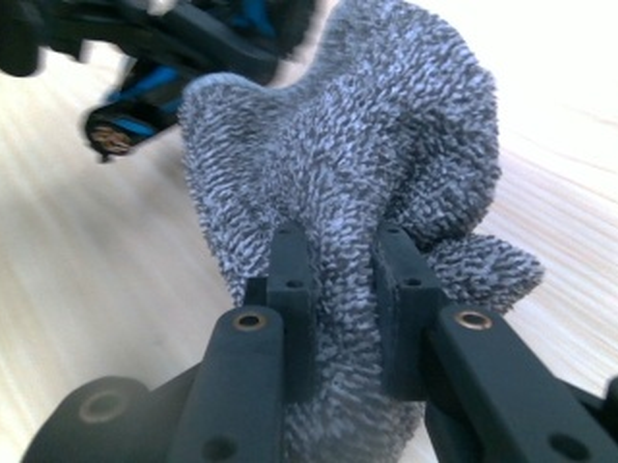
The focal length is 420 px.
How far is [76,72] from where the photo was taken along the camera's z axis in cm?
35.8

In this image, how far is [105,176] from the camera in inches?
10.82

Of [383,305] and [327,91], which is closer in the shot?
[383,305]

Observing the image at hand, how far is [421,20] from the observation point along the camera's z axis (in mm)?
100

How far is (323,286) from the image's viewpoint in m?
0.090

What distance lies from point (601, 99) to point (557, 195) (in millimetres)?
81

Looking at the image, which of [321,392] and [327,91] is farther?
[327,91]

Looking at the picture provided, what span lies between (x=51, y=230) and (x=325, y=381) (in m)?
0.237

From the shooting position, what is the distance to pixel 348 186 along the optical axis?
3.65 inches

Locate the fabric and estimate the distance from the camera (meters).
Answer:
[354, 182], 0.093 meters

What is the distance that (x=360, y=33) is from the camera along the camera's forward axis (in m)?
0.112

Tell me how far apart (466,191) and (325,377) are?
0.051 meters

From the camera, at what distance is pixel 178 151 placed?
0.910ft

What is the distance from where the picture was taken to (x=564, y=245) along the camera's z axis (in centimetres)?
19.7

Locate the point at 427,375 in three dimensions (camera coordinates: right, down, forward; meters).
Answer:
(0.021, 0.025, 0.074)

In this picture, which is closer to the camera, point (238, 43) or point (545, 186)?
point (238, 43)

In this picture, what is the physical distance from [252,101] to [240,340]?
8.7cm

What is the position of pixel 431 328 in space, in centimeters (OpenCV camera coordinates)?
(2.1, 1.7, 7.4)
